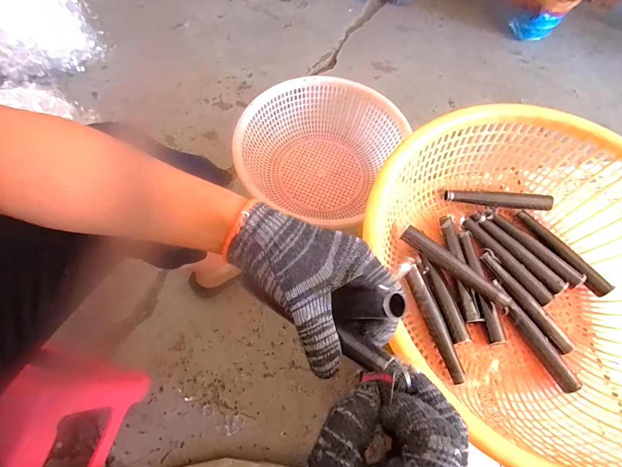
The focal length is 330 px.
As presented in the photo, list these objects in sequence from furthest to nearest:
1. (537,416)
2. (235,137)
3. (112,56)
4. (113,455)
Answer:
(112,56)
(235,137)
(113,455)
(537,416)

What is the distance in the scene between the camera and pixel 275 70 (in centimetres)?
101.1

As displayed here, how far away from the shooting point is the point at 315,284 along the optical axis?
0.22 metres

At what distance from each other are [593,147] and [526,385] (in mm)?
314

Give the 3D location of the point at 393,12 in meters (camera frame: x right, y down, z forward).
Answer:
(0.283, -0.756, 1.140)

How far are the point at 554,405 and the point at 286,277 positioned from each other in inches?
15.21

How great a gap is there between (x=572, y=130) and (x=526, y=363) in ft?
0.99

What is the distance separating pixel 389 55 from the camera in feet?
3.41

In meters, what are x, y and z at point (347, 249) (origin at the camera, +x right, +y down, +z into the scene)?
(0.026, 0.011, 0.233)

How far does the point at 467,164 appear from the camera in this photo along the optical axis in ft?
1.58

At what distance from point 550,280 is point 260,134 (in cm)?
65.9

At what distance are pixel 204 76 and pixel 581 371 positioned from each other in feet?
3.46

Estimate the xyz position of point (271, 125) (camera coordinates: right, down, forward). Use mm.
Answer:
(-101, -274, 845)

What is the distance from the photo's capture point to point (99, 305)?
704 millimetres

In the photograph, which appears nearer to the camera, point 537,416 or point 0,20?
point 537,416

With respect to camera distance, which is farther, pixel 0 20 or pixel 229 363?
pixel 0 20

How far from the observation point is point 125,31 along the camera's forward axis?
39.88 inches

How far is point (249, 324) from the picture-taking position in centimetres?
70.5

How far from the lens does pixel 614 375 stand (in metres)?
0.40

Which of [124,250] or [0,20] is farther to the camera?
[0,20]

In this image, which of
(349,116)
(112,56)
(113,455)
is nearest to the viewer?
(113,455)

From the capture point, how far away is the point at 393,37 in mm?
1084

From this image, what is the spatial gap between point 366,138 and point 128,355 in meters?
0.74
